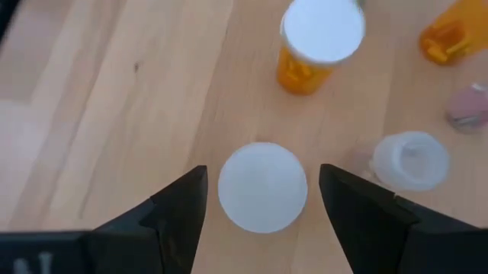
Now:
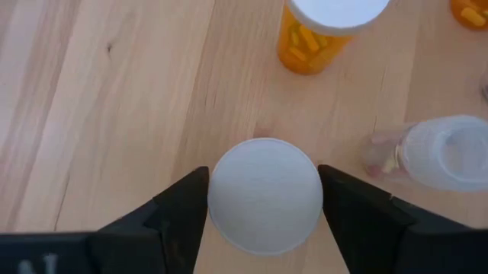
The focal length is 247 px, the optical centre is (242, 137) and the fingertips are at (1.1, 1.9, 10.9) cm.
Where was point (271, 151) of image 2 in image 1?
[268, 153]
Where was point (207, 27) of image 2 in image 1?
[219, 53]
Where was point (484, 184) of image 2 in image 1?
[433, 186]
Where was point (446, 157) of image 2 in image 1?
[405, 164]
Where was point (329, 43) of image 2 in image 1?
[318, 72]
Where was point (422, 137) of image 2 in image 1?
[386, 148]
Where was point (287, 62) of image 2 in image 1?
[284, 84]
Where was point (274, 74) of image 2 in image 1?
[274, 93]
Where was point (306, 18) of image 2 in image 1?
[299, 52]
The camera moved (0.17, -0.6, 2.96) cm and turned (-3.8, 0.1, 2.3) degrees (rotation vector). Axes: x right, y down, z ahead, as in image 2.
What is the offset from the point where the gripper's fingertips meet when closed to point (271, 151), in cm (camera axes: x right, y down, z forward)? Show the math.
Same point in image 1: (268, 153)
Lens distortion: small
Corrected for the turn = (268, 153) rotated by (3.8, -0.1, -2.3) degrees = (268, 136)
Shift in y = 136 - 151 = -15 px
Pixels from centre = 136 - 137 = -1 px
Depth = (focal length * move down - pixels from centre * move ahead) / shift = (247 * (-0.6) - (-1) * 2.96) / (-15) = (-148.2 - (-2.96)) / (-15) = -145.24 / (-15) = 9.7 cm
Right of the camera = (x - centre x) * depth / focal length = (271 - 242) * 9.7 / 247 = 1.1 cm
Down from the camera = (y - centre y) * depth / focal length = (151 - 137) * 9.7 / 247 = 0.5 cm
From the fingertips = (right, down, depth) - fingertips = (1.1, 0.5, 9.7) - (1.1, 1.9, 10.9) = (0.0, -1.4, -1.2) cm
Would the fingertips close on that exact spot? maybe
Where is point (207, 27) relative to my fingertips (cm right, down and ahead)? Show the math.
Same point in image 1: (219, 53)
Lens distortion: small
Corrected for the turn = (219, 53) rotated by (3.8, -0.1, -2.3) degrees = (214, 35)
Shift in y = 35 - 27 = 8 px, too small to triangulate
Depth by eye ~ 17.3 cm
Right of the camera = (x - centre x) * depth / focal length = (207 - 242) * 17.3 / 247 = -2.5 cm
Down from the camera = (y - centre y) * depth / focal length = (27 - 137) * 17.3 / 247 = -7.7 cm
From the fingertips = (right, down, depth) - fingertips = (-2.5, -7.7, 17.3) - (1.1, 1.9, 10.9) = (-3.6, -9.6, 6.4) cm
Would the fingertips close on that exact spot? no
